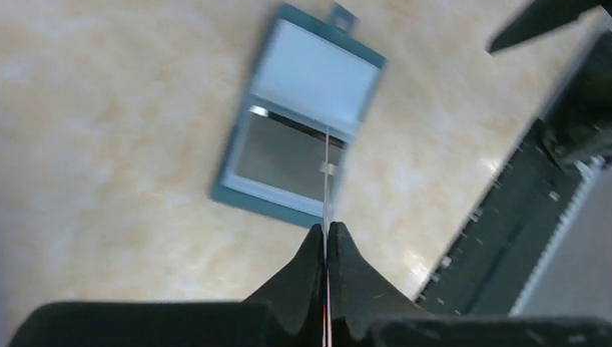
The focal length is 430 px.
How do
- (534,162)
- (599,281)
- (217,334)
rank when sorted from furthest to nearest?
(599,281)
(534,162)
(217,334)

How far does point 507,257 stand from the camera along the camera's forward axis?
1.523ft

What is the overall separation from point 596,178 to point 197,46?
50.9cm

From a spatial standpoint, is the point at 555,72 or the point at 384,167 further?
the point at 555,72

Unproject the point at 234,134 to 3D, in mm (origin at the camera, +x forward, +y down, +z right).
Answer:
(325, -28, -52)

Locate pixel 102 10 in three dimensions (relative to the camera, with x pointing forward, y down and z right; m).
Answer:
(0.293, -0.108, -0.134)

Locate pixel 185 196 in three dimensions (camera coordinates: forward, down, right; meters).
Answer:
(0.319, 0.016, -0.087)

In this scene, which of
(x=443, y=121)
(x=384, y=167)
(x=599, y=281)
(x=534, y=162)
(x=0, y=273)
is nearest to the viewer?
(x=0, y=273)

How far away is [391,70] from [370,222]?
0.460 ft

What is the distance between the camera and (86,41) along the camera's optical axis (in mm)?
290

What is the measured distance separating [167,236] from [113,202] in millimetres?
43

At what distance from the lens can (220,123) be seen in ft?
1.080

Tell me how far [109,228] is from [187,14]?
160mm

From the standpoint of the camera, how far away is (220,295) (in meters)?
0.332

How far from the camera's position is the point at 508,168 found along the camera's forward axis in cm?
46.7

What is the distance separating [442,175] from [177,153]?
0.254 metres

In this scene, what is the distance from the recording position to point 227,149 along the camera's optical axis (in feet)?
1.087

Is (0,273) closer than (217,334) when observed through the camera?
No

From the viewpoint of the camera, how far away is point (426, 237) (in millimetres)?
419

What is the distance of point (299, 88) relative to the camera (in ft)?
1.117

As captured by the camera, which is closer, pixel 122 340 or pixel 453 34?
pixel 122 340

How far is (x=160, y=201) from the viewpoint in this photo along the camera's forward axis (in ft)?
1.022

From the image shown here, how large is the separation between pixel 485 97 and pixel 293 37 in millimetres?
237
